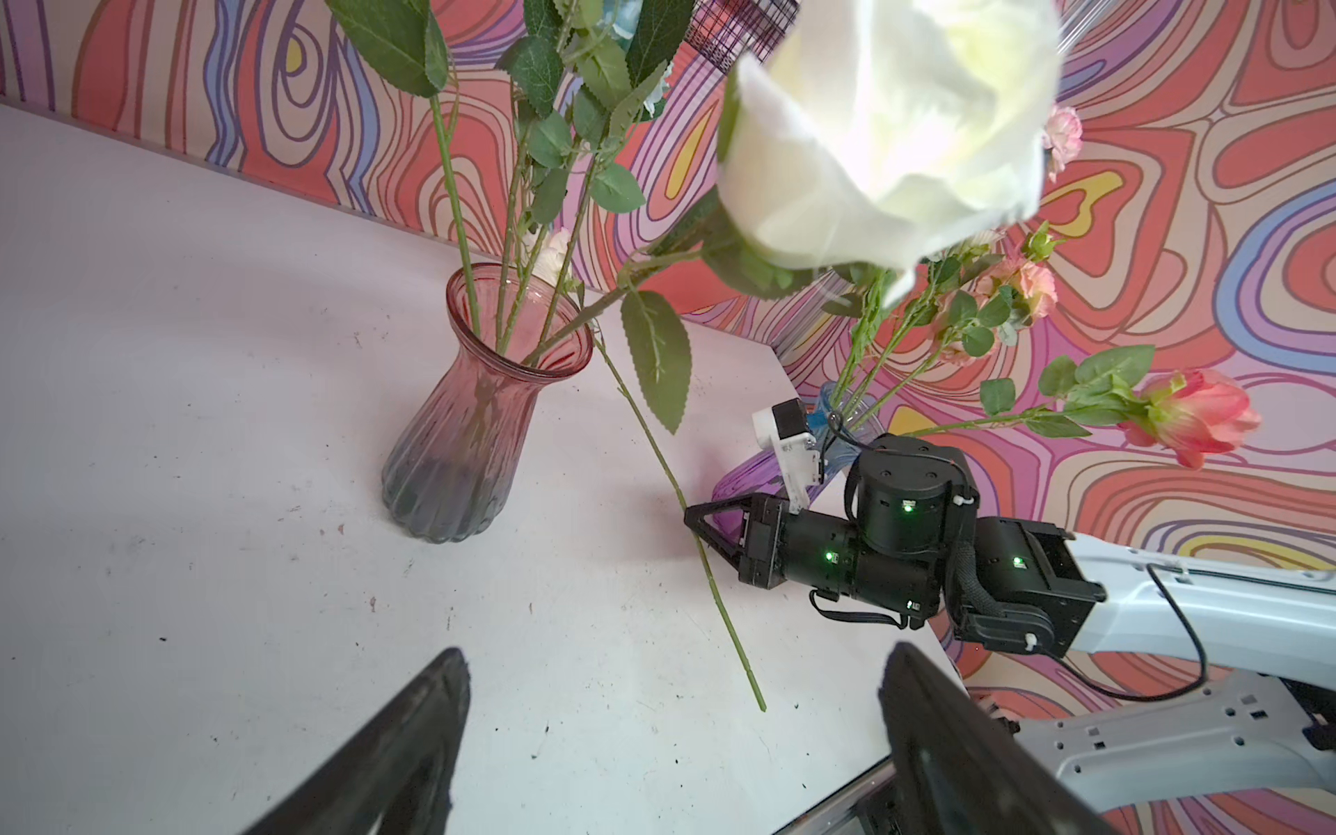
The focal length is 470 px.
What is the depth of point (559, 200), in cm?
30.9
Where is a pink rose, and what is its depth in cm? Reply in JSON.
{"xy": [1199, 415], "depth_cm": 37.1}
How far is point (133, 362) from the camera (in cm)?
36.1
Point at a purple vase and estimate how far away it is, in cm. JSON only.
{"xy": [447, 476], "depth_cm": 35.5}
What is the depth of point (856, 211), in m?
0.073
